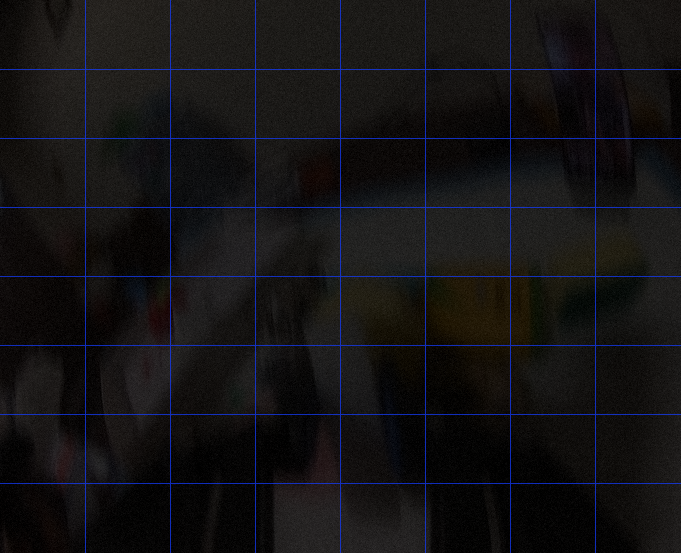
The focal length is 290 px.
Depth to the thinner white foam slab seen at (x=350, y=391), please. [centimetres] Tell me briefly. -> 10.0 cm from the camera.
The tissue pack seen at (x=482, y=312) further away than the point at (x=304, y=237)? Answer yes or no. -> no
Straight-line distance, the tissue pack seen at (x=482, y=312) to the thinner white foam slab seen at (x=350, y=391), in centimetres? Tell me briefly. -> Approximately 8.5 cm.
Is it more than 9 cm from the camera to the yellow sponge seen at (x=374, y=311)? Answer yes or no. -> yes
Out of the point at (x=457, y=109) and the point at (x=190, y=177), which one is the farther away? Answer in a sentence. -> The point at (x=190, y=177) is further.
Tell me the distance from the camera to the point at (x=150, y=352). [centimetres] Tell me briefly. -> 34.9 cm or so.
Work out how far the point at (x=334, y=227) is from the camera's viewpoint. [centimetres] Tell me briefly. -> Estimated at 33.8 cm.
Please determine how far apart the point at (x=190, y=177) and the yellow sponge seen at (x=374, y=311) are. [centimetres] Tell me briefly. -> roughly 78.0 cm
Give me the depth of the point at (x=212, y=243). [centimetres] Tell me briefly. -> Approximately 46.0 cm.
